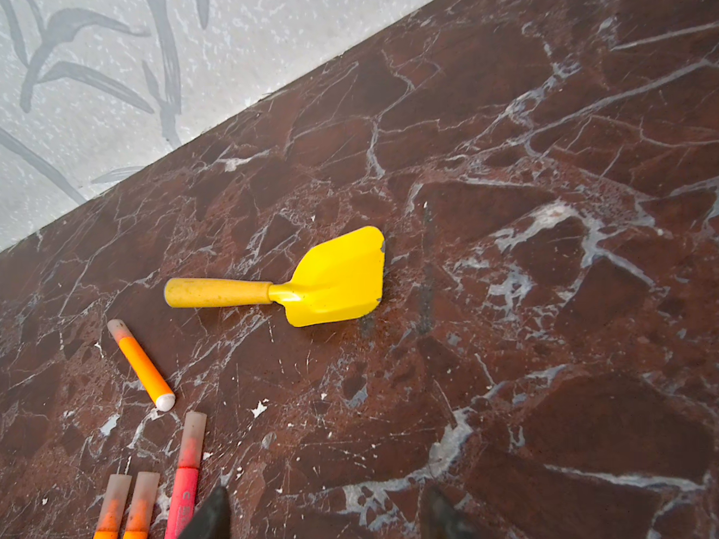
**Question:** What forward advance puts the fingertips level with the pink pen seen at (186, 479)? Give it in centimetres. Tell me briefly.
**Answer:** Around 11.3 centimeters forward.

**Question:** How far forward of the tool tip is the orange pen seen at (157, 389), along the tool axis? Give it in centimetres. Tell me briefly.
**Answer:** Roughly 17.9 centimeters ahead of the tips.

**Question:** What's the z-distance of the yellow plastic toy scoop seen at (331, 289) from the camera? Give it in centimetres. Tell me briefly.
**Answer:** Around 28.2 centimeters.

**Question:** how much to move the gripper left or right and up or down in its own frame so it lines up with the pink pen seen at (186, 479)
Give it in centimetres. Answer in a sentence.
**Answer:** To center the pink pen seen at (186, 479) on the tool axis, the gripper moves 9.0 centimeters to the left and 13.6 centimeters down.

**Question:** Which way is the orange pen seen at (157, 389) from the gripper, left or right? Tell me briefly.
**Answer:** Left for the orange pen seen at (157, 389).

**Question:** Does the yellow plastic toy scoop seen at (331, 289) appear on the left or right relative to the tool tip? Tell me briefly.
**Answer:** From what I can see, right.

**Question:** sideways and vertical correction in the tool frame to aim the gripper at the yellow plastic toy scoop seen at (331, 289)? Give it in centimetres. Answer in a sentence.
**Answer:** It's 1.2 centimeters to the right and 3.7 centimeters down.

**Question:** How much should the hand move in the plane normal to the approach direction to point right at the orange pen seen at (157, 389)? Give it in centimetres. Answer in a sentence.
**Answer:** To line the gripper up with the orange pen seen at (157, 389) in its own frame, it should move 13.2 centimeters to the left and 11.6 centimeters down.

